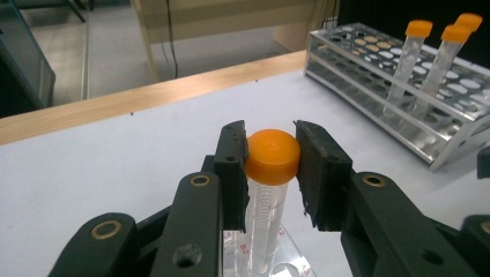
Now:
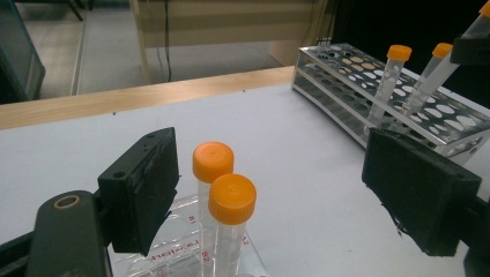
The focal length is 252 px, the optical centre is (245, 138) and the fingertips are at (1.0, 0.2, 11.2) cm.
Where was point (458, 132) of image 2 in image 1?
[485, 107]
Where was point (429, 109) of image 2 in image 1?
[452, 85]
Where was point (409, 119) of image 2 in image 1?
[432, 97]
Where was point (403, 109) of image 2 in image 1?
[425, 87]
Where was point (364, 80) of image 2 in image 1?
[381, 60]
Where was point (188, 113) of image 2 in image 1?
[205, 108]
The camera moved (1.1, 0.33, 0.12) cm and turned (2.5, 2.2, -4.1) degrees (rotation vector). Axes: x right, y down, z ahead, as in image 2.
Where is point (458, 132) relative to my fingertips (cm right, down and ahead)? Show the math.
Match in image 1: (485, 107)
Lens distortion: small
Without the rotation = (485, 107) rotated by (-2.5, -2.2, 4.1) degrees = (468, 135)
Disparity in x = 468 - 458 = 10 px
Pixels from centre = 468 - 245 = 223 px
Depth = (focal length × move right - pixels from centre × move ahead) / disparity = (252 × 1.1 - 223 × 0.12) / 10 = (277.2 - 26.76) / 10 = 250.44 / 10 = 25.0 cm
Right of the camera ≈ 21.4 cm
Down from the camera ≈ -0.7 cm
Offset = (right, down, depth) - fingertips = (21.4, -0.7, 25.0) - (1.0, 0.2, 11.2) = (20.4, -0.9, 13.8) cm
Between the fingers? no
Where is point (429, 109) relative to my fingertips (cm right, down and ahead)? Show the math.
Match in image 1: (452, 85)
Lens distortion: small
Without the rotation = (452, 85) rotated by (-2.5, -2.2, 4.1) degrees = (438, 112)
Disparity in x = 438 - 429 = 9 px, too small to triangulate
Depth ≈ 27.8 cm
Right of the camera ≈ 20.6 cm
Down from the camera ≈ -3.3 cm
Offset = (right, down, depth) - fingertips = (20.6, -3.3, 27.8) - (1.0, 0.2, 11.2) = (19.6, -3.5, 16.6) cm
Between the fingers? no
